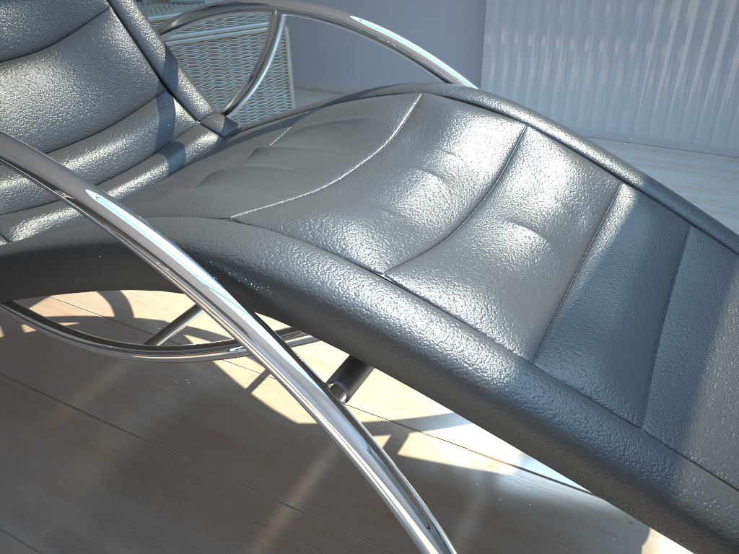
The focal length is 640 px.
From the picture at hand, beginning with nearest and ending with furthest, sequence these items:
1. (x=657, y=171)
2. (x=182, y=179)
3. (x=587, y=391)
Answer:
1. (x=587, y=391)
2. (x=182, y=179)
3. (x=657, y=171)

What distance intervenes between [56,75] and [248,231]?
0.83 meters

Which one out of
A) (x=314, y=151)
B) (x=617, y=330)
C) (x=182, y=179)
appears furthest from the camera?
(x=182, y=179)

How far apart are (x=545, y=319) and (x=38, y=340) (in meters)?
1.20

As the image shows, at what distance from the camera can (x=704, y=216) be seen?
3.40 feet

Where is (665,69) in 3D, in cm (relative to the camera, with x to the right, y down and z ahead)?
(103, -72, 223)

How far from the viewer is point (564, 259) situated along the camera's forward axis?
87 centimetres

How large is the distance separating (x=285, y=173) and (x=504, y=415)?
1.69ft

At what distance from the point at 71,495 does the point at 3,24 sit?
2.94 feet

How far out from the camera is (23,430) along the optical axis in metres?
1.22

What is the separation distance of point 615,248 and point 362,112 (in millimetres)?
484

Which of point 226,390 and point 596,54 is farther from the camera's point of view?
point 596,54

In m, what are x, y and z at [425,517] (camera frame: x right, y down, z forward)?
(0.06, 0.25, 0.66)

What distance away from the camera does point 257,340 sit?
64 cm

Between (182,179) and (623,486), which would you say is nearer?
(623,486)

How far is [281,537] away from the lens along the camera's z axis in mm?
1009

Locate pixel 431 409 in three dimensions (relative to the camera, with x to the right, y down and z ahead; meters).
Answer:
(0.12, 0.26, 1.24)

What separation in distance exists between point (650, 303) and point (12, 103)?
3.78ft

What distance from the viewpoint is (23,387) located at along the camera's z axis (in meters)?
1.33

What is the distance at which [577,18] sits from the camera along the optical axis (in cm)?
228

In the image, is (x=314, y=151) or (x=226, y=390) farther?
(x=226, y=390)

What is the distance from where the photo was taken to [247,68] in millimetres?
2318

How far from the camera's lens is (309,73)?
10.1 feet
